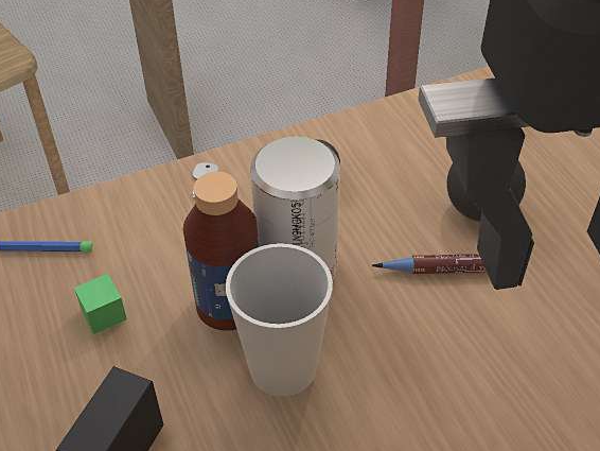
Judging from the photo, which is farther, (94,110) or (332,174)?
(94,110)

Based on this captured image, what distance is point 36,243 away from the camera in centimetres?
72.8

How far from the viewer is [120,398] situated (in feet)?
1.861

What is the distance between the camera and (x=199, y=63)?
243.9 centimetres

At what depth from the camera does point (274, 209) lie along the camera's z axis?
619 mm

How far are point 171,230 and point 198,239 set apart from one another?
0.146 meters

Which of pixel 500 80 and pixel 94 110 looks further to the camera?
pixel 94 110

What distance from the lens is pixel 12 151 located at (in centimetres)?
219.9

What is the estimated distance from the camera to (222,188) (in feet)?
1.947

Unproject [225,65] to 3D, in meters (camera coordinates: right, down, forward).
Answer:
(-0.212, -0.454, 2.431)

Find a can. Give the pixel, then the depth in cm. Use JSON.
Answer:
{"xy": [298, 196], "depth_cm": 60.6}

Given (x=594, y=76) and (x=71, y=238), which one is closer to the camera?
(x=594, y=76)

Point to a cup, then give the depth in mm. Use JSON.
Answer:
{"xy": [280, 298], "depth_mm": 633}

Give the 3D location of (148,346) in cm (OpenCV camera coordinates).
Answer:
(-11.7, 9.3, 66.6)

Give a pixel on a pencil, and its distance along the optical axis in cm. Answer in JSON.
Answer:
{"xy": [40, 246], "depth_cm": 72.7}

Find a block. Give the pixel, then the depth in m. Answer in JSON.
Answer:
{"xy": [101, 304], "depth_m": 0.659}

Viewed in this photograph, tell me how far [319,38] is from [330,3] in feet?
0.608

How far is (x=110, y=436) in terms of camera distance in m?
0.549

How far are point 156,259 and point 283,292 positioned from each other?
5.79 inches

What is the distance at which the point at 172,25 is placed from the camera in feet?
6.114

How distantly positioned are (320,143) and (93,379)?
24.5cm
